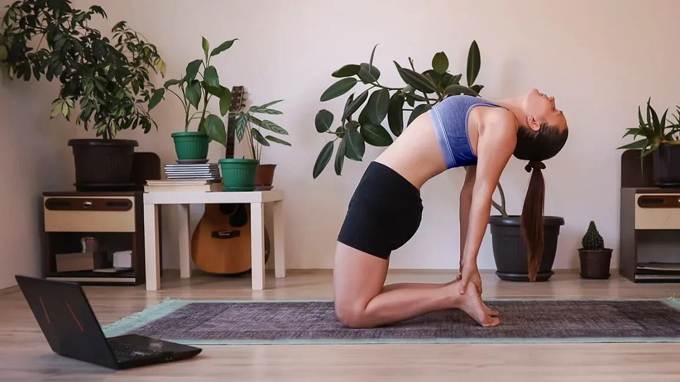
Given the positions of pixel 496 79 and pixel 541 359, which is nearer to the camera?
pixel 541 359

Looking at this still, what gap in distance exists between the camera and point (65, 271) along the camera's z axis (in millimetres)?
3525

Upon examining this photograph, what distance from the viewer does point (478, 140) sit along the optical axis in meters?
2.19

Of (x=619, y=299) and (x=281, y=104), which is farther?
(x=281, y=104)

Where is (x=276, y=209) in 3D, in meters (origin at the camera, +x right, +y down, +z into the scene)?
(-0.34, 0.10, 3.66)

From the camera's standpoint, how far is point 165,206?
3975mm

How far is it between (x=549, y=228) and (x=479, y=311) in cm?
135

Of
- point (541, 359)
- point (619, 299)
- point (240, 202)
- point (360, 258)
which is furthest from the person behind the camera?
point (240, 202)

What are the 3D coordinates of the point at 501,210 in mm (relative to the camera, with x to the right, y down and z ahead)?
(825, 99, 3514)

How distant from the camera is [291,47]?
3877 mm

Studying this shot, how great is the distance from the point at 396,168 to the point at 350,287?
16.3 inches

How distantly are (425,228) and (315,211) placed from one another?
63 centimetres

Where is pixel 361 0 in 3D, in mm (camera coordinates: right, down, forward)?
(122, -1063, 3842)

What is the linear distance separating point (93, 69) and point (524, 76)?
2.26 meters

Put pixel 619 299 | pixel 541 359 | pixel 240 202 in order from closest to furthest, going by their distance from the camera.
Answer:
1. pixel 541 359
2. pixel 619 299
3. pixel 240 202

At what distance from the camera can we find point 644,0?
3.72 meters

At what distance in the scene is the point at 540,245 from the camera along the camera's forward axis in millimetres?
2369

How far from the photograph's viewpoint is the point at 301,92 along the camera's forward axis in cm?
388

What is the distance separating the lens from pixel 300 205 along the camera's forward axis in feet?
12.9

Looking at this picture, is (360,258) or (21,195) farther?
(21,195)

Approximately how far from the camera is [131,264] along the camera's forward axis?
3.49 metres

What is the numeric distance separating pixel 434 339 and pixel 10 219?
2309 mm

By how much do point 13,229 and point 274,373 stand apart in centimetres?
219
